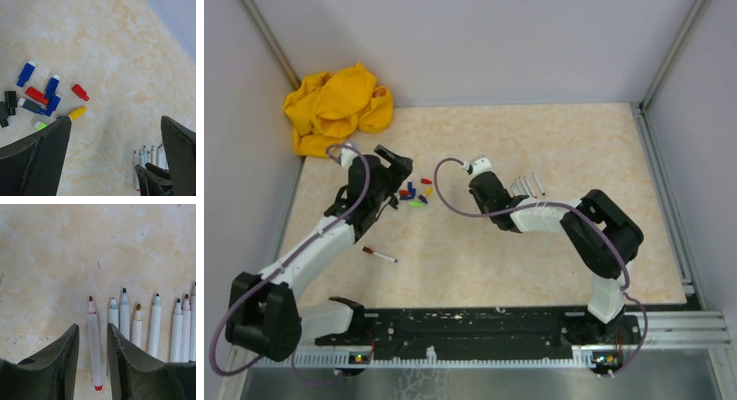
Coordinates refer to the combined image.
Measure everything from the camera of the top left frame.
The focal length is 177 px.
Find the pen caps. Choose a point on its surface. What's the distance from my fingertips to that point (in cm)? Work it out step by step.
Where the fingertips would meet: pixel (115, 121), depth ≈ 14.9 cm
Pen caps: pixel (37, 96), depth ≈ 25.5 cm
Forward = object depth − fingertip depth = 25.5 − 14.9 = 10.6 cm
Right of the fingertips ≈ -11.3 cm
Down from the fingertips ≈ -2.2 cm
Distance = √(forward² + right² + down²) = √(10.6² + (-11.3)² + (-2.2)²) = 15.6 cm
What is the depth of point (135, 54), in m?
0.424
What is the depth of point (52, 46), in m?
0.288
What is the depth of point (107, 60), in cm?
36.4
